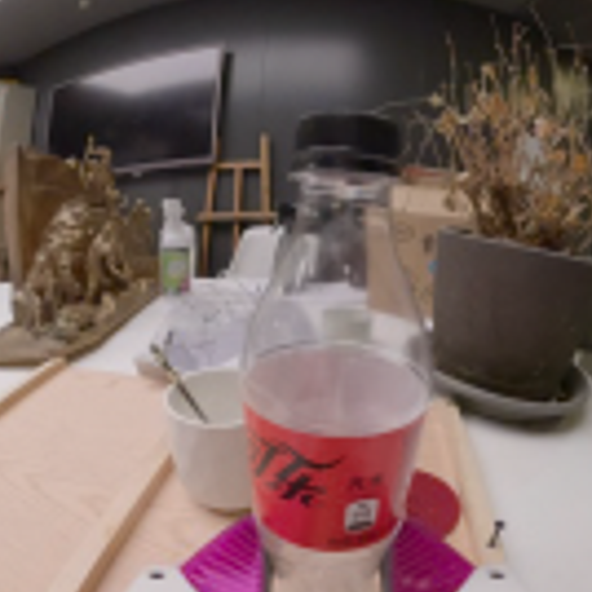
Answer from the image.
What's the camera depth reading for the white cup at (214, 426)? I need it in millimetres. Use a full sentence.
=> The white cup at (214, 426) lies at roughly 226 mm from the camera.
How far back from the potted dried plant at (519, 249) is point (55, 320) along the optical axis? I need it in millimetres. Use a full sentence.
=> Behind the potted dried plant at (519, 249), at a greater camera distance, sits point (55, 320), by 185 mm.
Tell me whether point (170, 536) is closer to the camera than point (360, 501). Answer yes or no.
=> No.
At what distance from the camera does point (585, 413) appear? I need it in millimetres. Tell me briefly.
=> The z-distance from the camera to point (585, 413) is 393 mm.
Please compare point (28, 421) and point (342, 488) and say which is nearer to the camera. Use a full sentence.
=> Weighing point (28, 421) against point (342, 488) for camera distance, the nearer is point (342, 488).
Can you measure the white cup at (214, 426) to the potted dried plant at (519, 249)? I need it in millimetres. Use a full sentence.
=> Taking depth into account, the white cup at (214, 426) and the potted dried plant at (519, 249) are 335 mm apart.
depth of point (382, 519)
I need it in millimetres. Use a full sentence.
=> The estimated depth of point (382, 519) from the camera is 92 mm.
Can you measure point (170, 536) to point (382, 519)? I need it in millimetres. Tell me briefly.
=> The distance of point (170, 536) from point (382, 519) is about 210 mm.
